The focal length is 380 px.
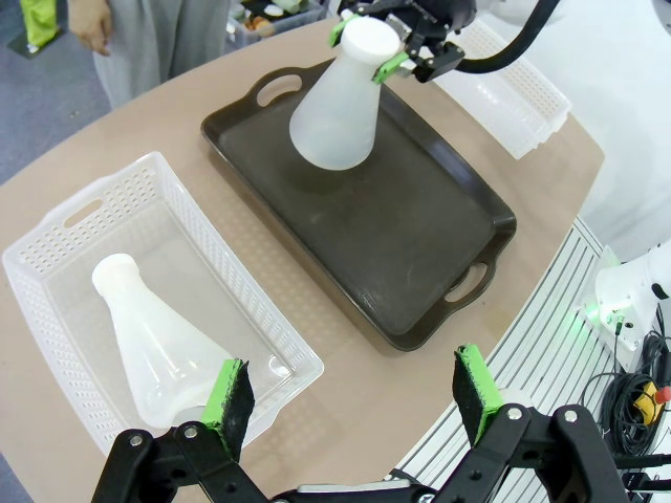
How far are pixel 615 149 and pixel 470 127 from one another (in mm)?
1042

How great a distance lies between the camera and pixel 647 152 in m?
1.053

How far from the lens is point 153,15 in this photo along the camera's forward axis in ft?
2.124

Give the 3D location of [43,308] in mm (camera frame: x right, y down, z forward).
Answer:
(-311, 56, 319)

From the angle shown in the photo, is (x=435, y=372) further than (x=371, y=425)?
Yes

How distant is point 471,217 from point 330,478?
1.296 ft

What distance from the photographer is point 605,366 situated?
0.675 m

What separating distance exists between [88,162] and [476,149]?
591 mm

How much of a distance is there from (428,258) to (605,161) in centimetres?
127.4

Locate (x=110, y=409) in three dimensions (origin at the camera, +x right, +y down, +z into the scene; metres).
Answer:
(-0.236, 0.161, 0.329)

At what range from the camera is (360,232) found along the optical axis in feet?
1.553

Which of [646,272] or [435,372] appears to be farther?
[646,272]

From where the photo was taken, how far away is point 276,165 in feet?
1.576

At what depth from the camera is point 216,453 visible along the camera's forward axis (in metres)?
0.086

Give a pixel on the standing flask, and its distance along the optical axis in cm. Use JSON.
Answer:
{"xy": [338, 105], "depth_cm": 37.4}

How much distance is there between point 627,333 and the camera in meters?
0.672

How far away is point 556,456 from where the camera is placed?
0.276ft

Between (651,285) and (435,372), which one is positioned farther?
(651,285)
